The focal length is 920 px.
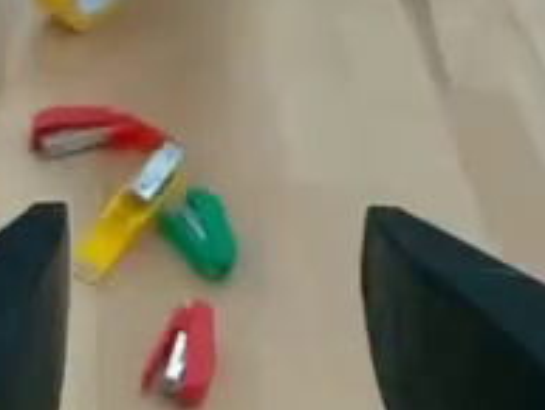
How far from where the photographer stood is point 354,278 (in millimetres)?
426

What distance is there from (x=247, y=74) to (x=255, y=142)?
0.162ft

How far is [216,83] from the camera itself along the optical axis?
48.5 cm

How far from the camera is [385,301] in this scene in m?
0.10

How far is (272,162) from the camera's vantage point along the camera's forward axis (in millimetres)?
459

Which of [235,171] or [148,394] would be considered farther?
[235,171]

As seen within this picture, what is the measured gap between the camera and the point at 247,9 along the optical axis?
53.2cm

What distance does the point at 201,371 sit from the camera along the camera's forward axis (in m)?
0.36

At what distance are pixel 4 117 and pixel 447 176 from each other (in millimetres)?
224

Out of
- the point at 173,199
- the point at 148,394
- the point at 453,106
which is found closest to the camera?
the point at 148,394

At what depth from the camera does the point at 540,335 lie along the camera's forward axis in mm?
78

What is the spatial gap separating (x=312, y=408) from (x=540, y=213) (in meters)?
0.18

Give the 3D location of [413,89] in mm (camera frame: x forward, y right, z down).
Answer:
(523, 77, -65)

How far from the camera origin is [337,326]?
0.41 metres

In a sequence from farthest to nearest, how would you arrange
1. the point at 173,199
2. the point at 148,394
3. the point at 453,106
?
the point at 453,106 → the point at 173,199 → the point at 148,394

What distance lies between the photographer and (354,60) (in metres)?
0.53

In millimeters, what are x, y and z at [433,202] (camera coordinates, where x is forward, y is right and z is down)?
(469, 77, -3)

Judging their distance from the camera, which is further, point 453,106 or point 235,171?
point 453,106

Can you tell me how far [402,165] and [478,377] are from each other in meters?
0.40

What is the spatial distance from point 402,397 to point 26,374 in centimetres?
3.9

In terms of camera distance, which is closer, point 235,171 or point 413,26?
point 235,171

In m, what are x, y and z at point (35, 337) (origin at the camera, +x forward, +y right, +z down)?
(0.083, -0.022, 0.012)
